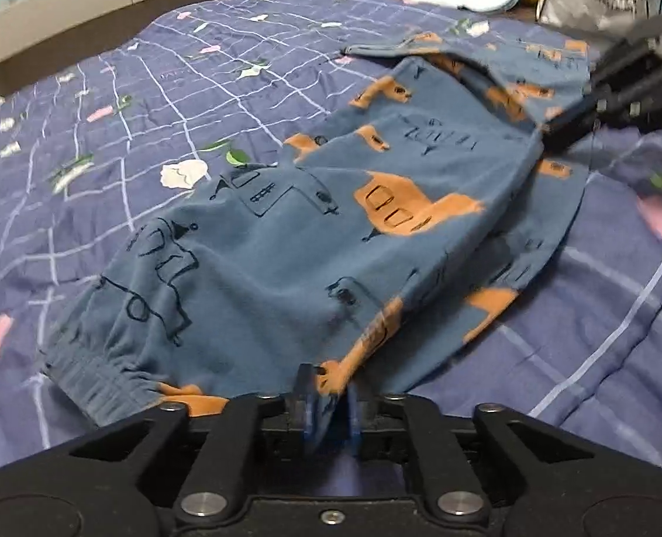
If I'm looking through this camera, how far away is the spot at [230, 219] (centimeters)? 20.2 cm
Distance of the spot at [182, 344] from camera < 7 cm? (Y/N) N
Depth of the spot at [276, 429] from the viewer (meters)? 0.099 m
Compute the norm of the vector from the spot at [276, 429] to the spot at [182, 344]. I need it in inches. 3.1 in
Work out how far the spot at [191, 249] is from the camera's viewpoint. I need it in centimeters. 18.0 cm
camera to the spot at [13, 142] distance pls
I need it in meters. 0.540 m
